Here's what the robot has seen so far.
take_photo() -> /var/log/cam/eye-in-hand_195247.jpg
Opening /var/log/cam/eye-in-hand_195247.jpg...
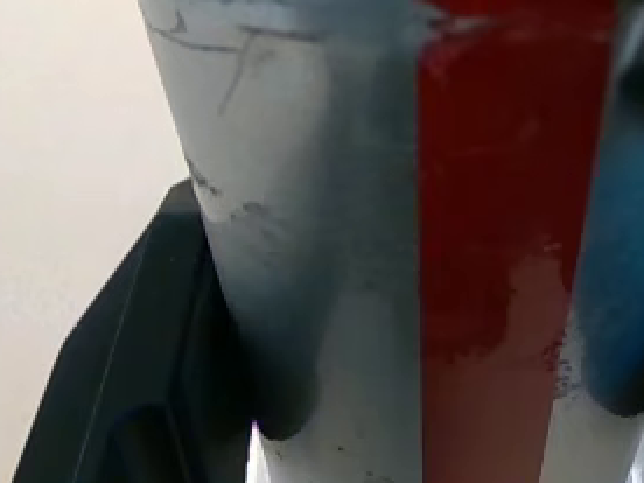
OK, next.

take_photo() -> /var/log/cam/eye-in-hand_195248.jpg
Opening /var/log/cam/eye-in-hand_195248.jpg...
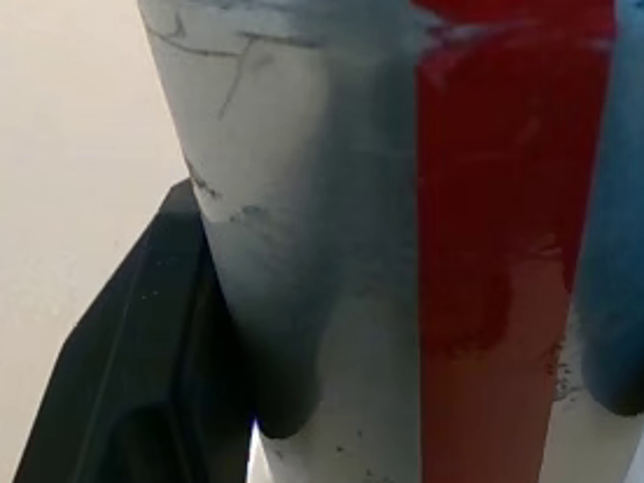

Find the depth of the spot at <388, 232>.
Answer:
about 7.9 cm
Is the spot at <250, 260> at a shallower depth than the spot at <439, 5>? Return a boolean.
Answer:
false
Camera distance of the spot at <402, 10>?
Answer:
about 6.4 cm
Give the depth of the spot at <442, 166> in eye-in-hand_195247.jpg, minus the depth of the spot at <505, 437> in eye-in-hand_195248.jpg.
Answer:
-3.7 cm
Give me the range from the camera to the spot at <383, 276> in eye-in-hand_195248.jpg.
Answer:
about 8.4 cm
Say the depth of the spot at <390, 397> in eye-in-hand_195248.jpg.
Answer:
about 9.8 cm
